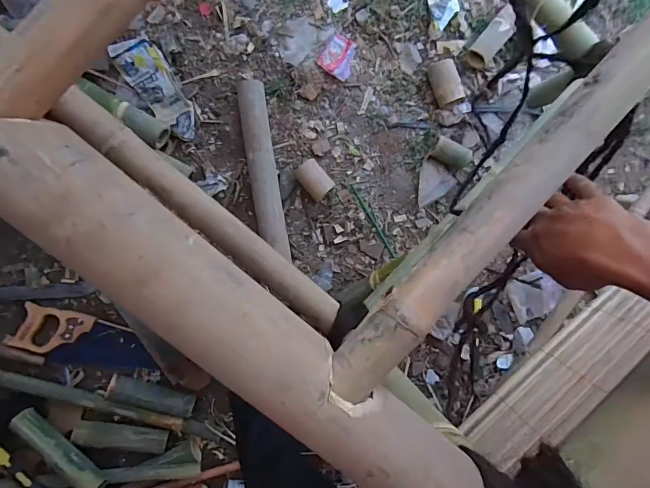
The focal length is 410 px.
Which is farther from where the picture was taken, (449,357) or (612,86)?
(449,357)

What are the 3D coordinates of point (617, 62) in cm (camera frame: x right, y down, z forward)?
(21.5, -13.4, 30.9)

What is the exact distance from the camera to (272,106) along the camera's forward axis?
1.074 meters

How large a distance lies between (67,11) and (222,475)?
1.177 metres

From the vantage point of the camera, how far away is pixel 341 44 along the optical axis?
1.088m

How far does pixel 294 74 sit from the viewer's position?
1.064 metres

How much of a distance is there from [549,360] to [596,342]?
126 millimetres

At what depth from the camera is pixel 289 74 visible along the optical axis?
1062 millimetres

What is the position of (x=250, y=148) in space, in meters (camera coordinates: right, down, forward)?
(-0.189, -0.240, 1.019)

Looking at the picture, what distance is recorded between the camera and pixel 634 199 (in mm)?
1185

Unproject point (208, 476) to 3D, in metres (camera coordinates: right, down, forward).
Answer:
(-0.312, 0.621, 1.081)

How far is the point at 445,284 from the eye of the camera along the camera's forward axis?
295mm

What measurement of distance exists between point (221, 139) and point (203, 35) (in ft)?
0.869

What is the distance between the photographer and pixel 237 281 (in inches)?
10.70

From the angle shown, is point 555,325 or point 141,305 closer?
point 141,305

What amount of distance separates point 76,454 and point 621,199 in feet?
5.228

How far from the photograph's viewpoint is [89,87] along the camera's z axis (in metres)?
0.964

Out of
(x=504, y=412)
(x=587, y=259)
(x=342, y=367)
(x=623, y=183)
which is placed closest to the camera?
(x=342, y=367)

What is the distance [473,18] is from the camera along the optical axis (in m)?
1.126

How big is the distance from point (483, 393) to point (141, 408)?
959 mm

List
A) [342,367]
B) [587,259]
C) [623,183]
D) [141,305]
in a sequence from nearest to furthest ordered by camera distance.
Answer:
[141,305]
[342,367]
[587,259]
[623,183]

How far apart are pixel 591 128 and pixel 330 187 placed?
0.809 meters
